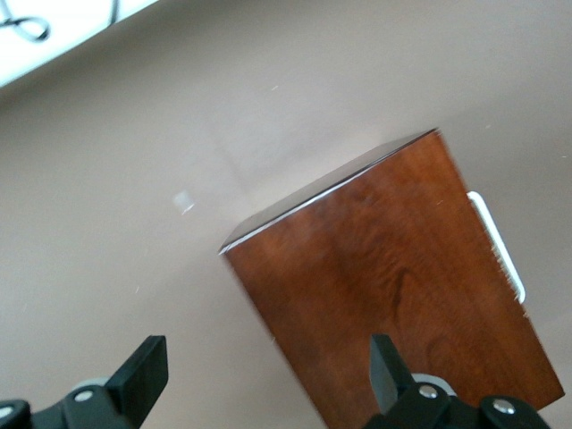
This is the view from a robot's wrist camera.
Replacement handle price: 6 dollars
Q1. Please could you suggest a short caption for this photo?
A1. Wooden box near a robot gripper

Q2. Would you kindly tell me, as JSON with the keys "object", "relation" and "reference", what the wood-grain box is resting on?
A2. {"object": "wood-grain box", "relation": "on", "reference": "pale surface"}

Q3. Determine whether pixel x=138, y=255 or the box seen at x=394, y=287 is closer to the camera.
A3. The box seen at x=394, y=287.

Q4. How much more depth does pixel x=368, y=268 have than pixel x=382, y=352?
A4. 23.0 cm.

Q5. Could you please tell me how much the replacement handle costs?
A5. The replacement handle costs 6 dollars.

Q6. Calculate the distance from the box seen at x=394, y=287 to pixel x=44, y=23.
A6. 57.0 cm.

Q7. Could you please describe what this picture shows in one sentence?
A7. A brown wood-grain box-like object with a white handle on one side sits on a plain pale surface, with black gripper fingers visible along the bottom edge and part of a dark cord in the top left corner.

